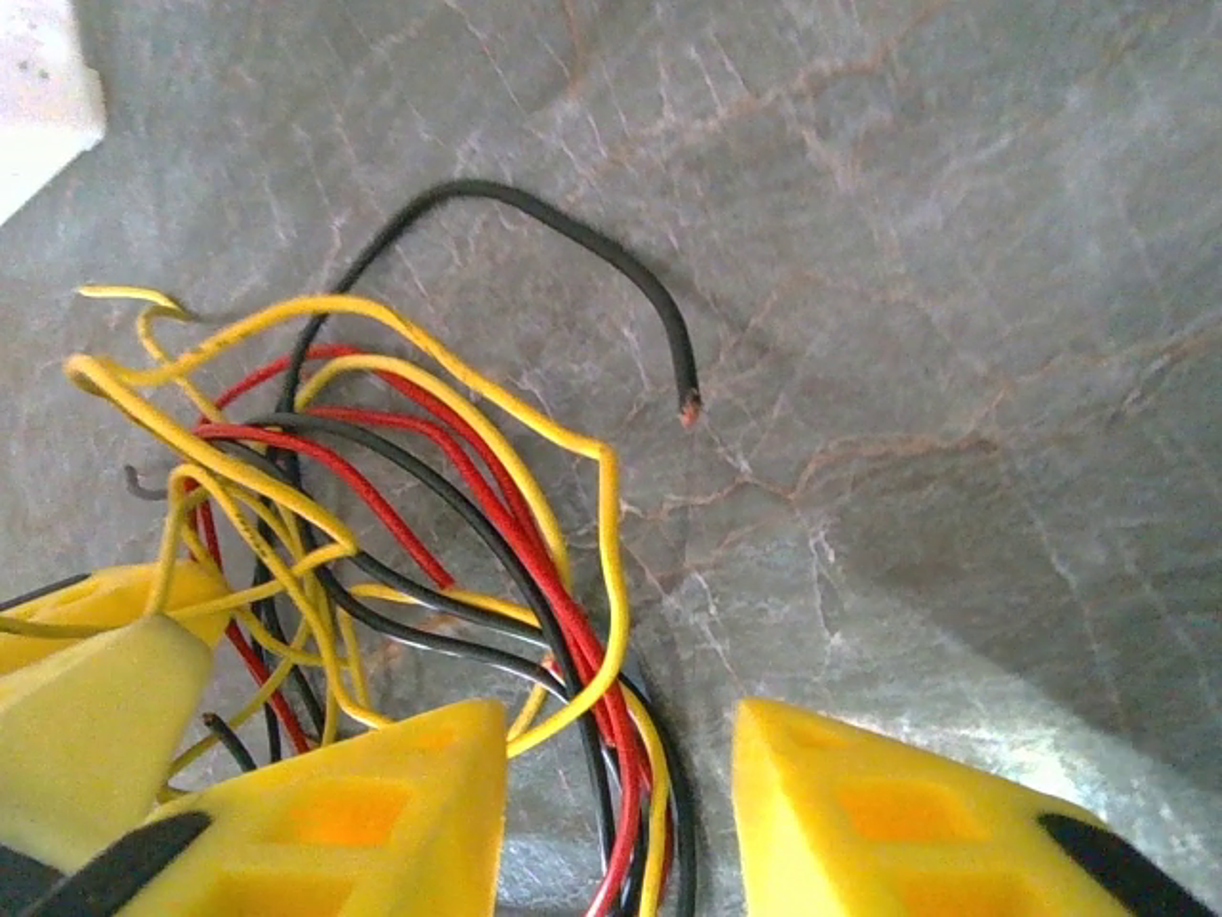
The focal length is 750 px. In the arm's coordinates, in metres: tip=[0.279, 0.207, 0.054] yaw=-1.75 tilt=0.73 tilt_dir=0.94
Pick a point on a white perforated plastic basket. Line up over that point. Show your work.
White perforated plastic basket: at (52, 115)
Going straight down, the gripper lands at: (769, 635)
Error right in the image ≈ -0.234 m
Error up in the image ≈ 0.116 m
Image right, in the arm's axes = (cos(yaw), sin(yaw)) = (cos(-1.75), sin(-1.75)) = (-0.178, -0.984)
Image up, in the arm's axes = (-sin(yaw), cos(yaw)) = (0.984, -0.178)
Move = error right × image right + error up × image up = -0.234 × (-0.178, -0.984) + 0.116 × (0.984, -0.178) = (0.156, 0.210) m
New position = tip + move = (0.279, 0.207) + (0.156, 0.210) = (0.435, 0.417) m
Length of the move = √(0.156² + 0.210²) = 0.262 m
Lined up before the move (within 0.02 m)? 0.262 ≥ 0.02, so no
